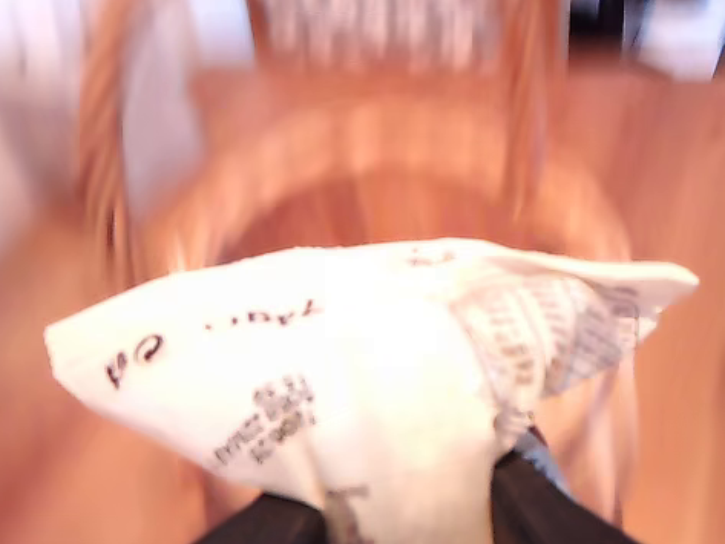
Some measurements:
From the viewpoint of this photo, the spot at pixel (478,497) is 9.7 centimeters away.
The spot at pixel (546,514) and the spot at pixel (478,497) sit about 1.0 centimeters from each other.
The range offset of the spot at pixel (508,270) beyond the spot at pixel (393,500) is 2.7 centimeters.
